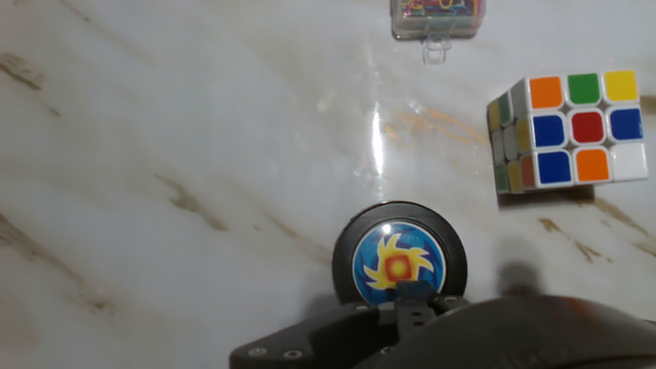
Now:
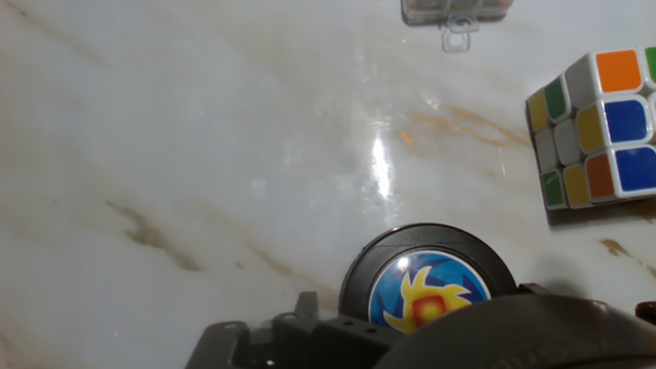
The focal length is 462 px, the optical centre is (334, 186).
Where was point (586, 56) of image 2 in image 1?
[523, 80]
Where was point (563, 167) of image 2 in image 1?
[507, 162]
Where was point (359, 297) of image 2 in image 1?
[346, 255]
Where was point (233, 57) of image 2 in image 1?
[254, 62]
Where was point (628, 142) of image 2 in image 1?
[549, 147]
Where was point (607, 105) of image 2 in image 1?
[535, 118]
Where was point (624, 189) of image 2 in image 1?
[542, 182]
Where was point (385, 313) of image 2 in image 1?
[365, 266]
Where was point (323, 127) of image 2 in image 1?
[324, 121]
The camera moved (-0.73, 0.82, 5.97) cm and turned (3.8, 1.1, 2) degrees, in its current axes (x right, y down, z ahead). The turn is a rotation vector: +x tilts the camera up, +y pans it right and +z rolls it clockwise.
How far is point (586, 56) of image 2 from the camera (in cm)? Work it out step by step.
Match in image 1: (523, 80)
Lens distortion: small
Corrected for the turn = (523, 80) rotated by (-3.8, -1.1, -2) degrees = (507, 106)
Parallax in x = 507 - 586 = -79 px
Pixels from centre = 507 - 334 = 173 px
Depth = (focal length * move right - pixels from centre * move ahead) / parallax = (462 * (-0.73) - 173 * 5.97) / (-79) = (-337.26 - 1032.81) / (-79) = -1370.07 / (-79) = 17.3 cm
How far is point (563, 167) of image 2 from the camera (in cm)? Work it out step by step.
Match in image 1: (507, 162)
Lens distortion: small
Corrected for the turn = (507, 162) rotated by (-3.8, -1.1, -2) degrees = (496, 187)
Parallax in x = 496 - 563 = -67 px
Pixels from centre = 496 - 334 = 162 px
Depth = (focal length * move right - pixels from centre * move ahead) / parallax = (462 * (-0.73) - 162 * 5.97) / (-67) = (-337.26 - 967.14) / (-67) = -1304.4 / (-67) = 19.5 cm
